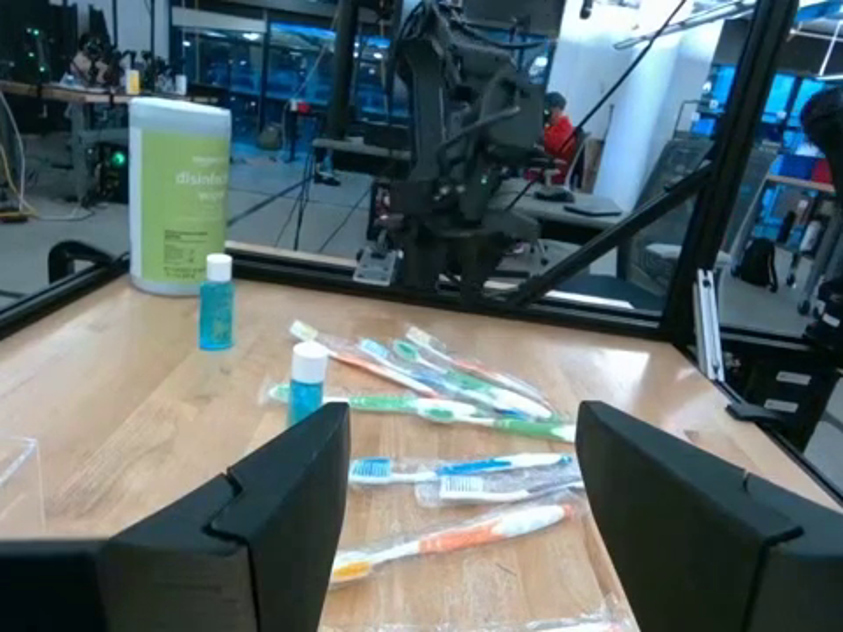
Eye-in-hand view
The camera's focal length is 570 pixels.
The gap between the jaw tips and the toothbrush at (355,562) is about 239 millimetres.
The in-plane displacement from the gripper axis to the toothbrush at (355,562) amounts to 40 millimetres left and 178 millimetres down.
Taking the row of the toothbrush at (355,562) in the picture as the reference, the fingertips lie above it.
